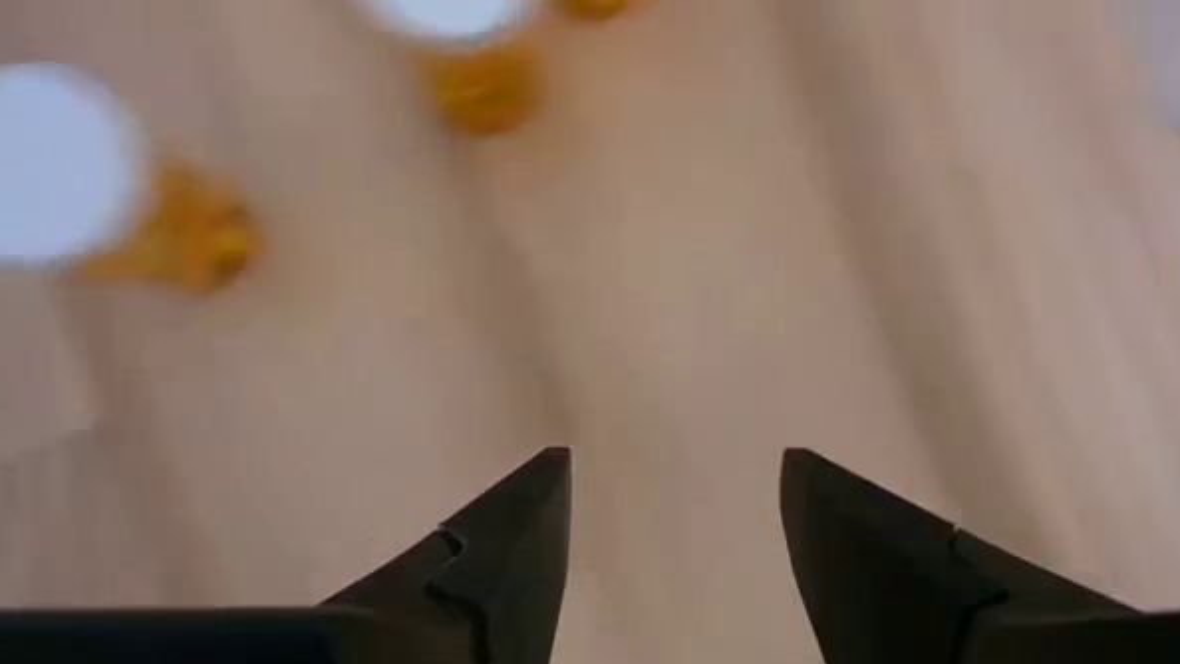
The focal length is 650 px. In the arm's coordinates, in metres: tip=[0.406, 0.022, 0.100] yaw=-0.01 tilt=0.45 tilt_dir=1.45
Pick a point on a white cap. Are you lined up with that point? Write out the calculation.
White cap: at (68, 146)
Going straight down, the gripper lands at: (641, 445)
Gap right in the picture: about -0.137 m
Gap up in the picture: about 0.071 m
Picture right, in the arm's axes = (cos(yaw), sin(yaw)) = (cos(-0.01), sin(-0.01)) = (1.000, -0.010)
Picture up, in the arm's axes = (-sin(yaw), cos(yaw)) = (0.010, 1.000)
Move = gap right * picture right + gap up * picture up = -0.137 * (1.000, -0.010) + 0.071 * (0.010, 1.000) = (-0.136, 0.072) m
Goal = tip + move = (0.406, 0.022) + (-0.136, 0.072) = (0.270, 0.094) m
Length of the move = sqrt((-0.136)^2 + 0.072^2) = 0.154 m
Lined up (within 0.02 m)? 0.154 >= 0.02, so no
